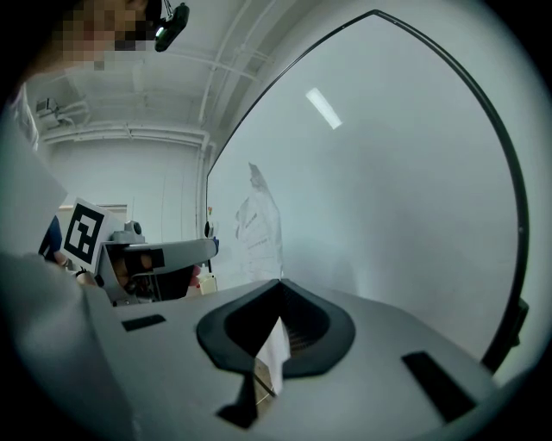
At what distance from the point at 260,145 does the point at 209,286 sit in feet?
2.78

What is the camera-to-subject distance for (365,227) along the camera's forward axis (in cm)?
14.8

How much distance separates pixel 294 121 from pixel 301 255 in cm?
27.1

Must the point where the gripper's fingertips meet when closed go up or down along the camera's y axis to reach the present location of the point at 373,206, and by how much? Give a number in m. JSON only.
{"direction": "up", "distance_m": 0.067}

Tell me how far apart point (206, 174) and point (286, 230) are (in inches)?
86.34

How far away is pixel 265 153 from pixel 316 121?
0.510 ft

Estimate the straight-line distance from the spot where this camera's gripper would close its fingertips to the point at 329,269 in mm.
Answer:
119

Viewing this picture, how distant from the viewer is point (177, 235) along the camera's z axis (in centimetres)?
162.4

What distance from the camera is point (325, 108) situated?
0.18 meters

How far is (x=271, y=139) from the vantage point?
29.4 centimetres

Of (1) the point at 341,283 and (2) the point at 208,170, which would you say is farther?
(2) the point at 208,170

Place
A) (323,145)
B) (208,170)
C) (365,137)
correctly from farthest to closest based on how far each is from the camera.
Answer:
(208,170)
(323,145)
(365,137)

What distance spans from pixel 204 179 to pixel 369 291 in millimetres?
2309

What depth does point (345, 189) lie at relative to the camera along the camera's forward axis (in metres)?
0.17

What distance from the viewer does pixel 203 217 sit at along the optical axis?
6.051ft

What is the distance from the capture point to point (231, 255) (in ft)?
1.66

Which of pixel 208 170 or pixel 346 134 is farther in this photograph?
pixel 208 170

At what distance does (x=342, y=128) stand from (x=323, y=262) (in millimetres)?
209

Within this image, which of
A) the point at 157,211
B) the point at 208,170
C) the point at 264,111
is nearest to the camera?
the point at 264,111

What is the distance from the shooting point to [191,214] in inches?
69.97

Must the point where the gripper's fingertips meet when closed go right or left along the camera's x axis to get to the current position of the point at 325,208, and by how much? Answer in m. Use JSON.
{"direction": "right", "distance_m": 0.080}

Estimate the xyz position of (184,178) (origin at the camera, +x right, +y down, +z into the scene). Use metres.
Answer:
(-1.477, -0.620, 1.759)

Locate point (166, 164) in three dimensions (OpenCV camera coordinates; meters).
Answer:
(-1.745, -0.851, 1.603)

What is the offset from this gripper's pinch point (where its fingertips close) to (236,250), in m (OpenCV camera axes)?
(-0.142, 0.066, 0.351)

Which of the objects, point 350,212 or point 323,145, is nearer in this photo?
point 350,212

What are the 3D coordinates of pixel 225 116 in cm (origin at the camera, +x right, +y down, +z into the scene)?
(-97.2, -189.8, 198.1)

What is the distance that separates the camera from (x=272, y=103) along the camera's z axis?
0.949ft
